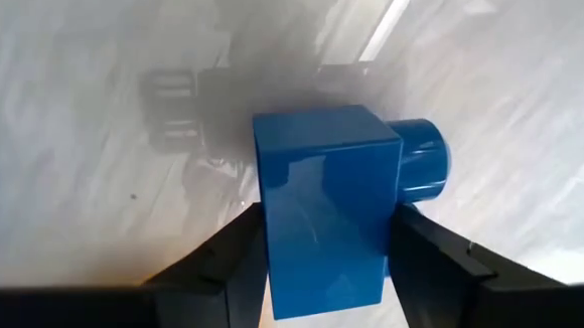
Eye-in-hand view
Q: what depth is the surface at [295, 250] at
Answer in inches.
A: 3.7
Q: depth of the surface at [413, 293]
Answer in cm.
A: 8.1
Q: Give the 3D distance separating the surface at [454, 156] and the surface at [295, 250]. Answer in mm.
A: 85
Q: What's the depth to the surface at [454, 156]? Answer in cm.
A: 13.8
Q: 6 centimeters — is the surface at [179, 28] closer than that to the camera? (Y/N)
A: N
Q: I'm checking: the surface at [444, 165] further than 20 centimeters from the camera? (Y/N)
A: N
